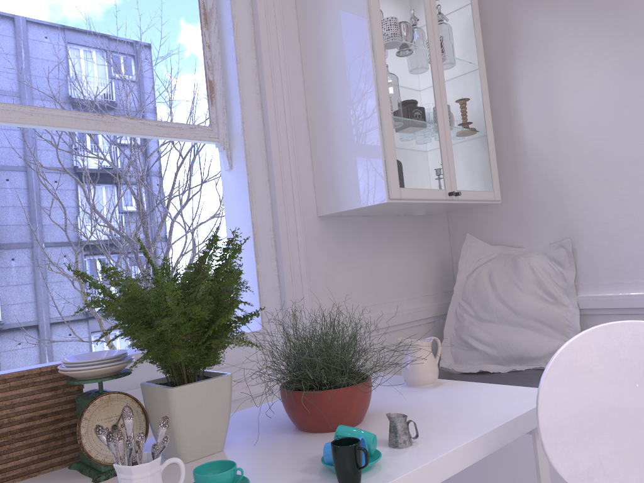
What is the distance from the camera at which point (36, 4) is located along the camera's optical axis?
71.0 inches

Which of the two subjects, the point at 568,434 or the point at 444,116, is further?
the point at 444,116

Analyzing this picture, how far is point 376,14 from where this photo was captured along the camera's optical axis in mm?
2120

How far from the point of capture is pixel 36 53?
1.79 metres

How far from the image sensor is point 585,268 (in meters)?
2.47

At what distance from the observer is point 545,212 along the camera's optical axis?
260cm

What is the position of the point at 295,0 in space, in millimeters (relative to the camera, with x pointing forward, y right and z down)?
(2388, -112, -1033)

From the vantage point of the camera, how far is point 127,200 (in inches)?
208

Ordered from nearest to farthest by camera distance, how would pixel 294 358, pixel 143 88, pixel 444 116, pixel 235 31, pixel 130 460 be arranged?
pixel 130 460 < pixel 294 358 < pixel 143 88 < pixel 235 31 < pixel 444 116

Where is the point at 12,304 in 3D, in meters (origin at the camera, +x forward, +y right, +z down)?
(4.53, -2.51, 0.51)

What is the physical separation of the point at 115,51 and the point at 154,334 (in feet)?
4.01

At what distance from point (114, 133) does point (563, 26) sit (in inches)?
77.9

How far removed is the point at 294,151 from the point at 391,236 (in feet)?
2.23

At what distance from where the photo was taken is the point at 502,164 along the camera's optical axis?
2744mm

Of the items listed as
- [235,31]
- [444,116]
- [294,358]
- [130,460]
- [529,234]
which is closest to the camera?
[130,460]

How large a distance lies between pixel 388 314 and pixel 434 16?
1.32 meters

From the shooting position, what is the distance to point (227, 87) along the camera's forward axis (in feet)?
7.33

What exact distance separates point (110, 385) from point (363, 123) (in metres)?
1.28

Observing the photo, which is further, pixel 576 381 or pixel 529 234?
pixel 529 234

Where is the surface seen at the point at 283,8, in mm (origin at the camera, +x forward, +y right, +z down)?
(2336, -162, -976)

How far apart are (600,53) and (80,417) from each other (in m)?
2.40

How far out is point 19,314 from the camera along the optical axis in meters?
4.55

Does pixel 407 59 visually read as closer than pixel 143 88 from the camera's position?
No
